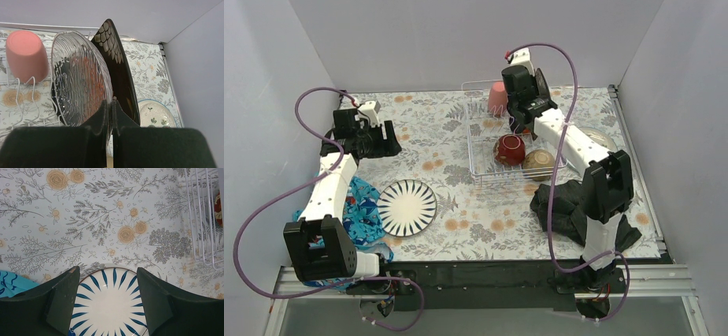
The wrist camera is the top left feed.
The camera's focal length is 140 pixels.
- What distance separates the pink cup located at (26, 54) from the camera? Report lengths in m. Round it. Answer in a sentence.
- In this image, the depth of the pink cup located at (26, 54) is roughly 0.23 metres.
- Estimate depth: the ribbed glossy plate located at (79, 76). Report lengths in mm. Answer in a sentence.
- From where the picture was taken, the ribbed glossy plate located at (79, 76) is about 195 millimetres away.
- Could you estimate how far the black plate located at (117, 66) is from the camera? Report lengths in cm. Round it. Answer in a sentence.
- Seen from the camera, the black plate located at (117, 66) lies at a depth of 24 centimetres.
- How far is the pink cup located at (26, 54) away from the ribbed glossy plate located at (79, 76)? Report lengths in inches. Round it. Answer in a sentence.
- Taking depth into account, the pink cup located at (26, 54) and the ribbed glossy plate located at (79, 76) are 5 inches apart.
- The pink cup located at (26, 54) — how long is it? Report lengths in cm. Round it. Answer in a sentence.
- The span of the pink cup located at (26, 54) along its longest direction is 11 centimetres.
